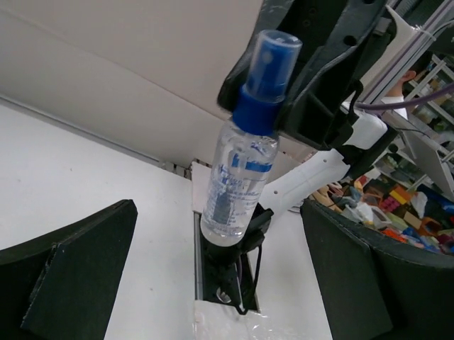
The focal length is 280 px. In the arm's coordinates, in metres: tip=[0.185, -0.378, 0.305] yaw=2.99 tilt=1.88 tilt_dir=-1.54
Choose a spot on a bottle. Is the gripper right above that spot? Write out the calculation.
Bottle: pixel (248, 142)
Going straight down, the gripper lands at: (218, 204)
Gap right in the picture ≈ -0.005 m, ignoring height (the point only appears right of the landing spot because of the viewpoint)
Gap up in the picture ≈ -0.002 m
Picture right, in the arm's axes = (cos(yaw), sin(yaw)) = (cos(2.99), sin(2.99)) = (-0.989, 0.151)
Picture up, in the arm's axes = (-sin(yaw), cos(yaw)) = (-0.151, -0.989)
Move = gap right · picture right + gap up · picture up = -0.005 · (-0.989, 0.151) + (-0.002) · (-0.151, -0.989) = (0.005, 0.001) m
Target = tip + move = (0.185, -0.378) + (0.005, 0.001) = (0.190, -0.377) m
Length of the move = √(0.005² + 0.001²) = 0.005 m
Lined up (within 0.02 m)? 0.005 < 0.02, so yes
